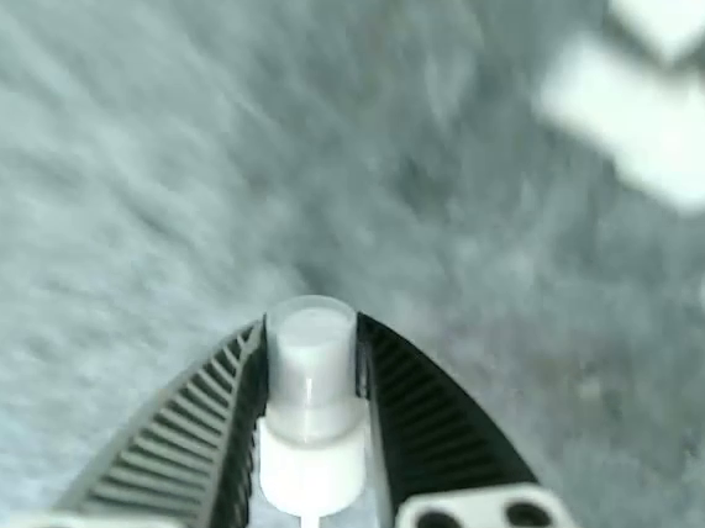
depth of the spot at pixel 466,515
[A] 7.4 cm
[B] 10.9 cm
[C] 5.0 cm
A
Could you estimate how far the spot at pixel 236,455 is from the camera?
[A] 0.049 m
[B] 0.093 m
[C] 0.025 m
B
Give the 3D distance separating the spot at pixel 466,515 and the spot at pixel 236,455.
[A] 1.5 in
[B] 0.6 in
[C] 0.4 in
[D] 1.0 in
A
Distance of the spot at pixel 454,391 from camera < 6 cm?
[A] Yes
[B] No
B
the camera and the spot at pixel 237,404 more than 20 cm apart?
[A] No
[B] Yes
A
